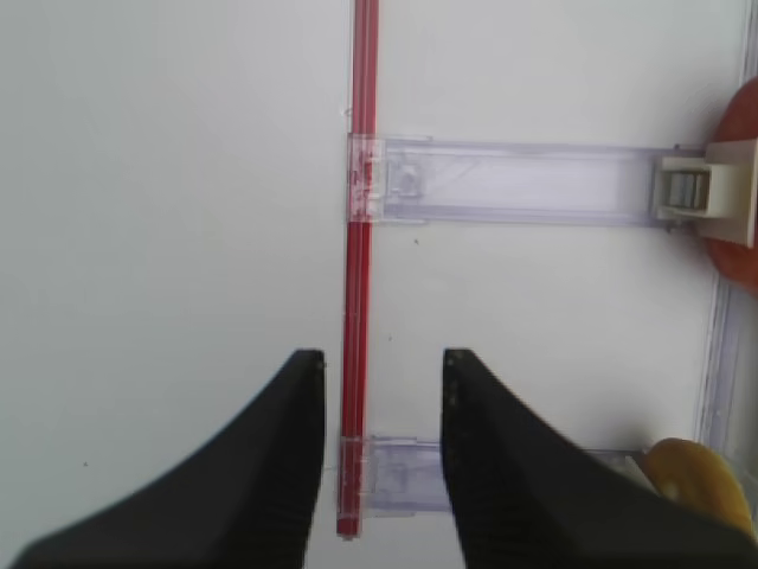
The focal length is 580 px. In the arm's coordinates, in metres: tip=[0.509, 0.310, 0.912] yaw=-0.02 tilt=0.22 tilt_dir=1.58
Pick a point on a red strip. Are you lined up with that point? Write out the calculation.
Red strip: pixel (358, 237)
Spot straight below the gripper: (381, 270)
Error right in the image ≈ -0.010 m
Error up in the image ≈ 0.016 m
Image right, in the arm's axes = (cos(yaw), sin(yaw)) = (cos(-0.02), sin(-0.02)) = (1.000, -0.020)
Image up, in the arm's axes = (-sin(yaw), cos(yaw)) = (0.020, 1.000)
Move = error right × image right + error up × image up = -0.010 × (1.000, -0.020) + 0.016 × (0.020, 1.000) = (-0.010, 0.016) m
Goal = tip + move = (0.509, 0.310) + (-0.010, 0.016) = (0.499, 0.326) m
Distance to move = √((-0.010)² + 0.016²) = 0.019 m
Lined up (within 0.02 m)? 0.019 < 0.02, so yes
